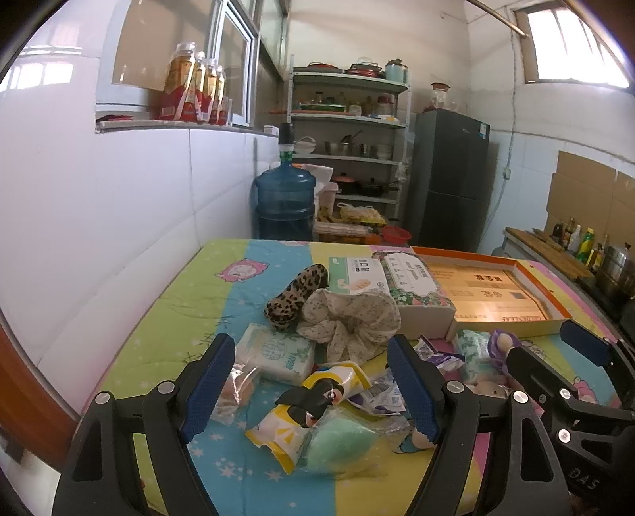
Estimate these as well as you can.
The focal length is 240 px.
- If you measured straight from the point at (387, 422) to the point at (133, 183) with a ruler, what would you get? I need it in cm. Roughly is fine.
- 42 cm.
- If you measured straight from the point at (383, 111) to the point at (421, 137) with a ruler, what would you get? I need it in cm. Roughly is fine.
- 42 cm.
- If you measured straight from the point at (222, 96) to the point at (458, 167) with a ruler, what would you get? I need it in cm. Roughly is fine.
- 190 cm.
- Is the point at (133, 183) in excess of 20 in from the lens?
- No.
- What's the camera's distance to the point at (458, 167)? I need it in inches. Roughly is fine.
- 65 in.
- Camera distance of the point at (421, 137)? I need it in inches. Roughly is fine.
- 71 in.
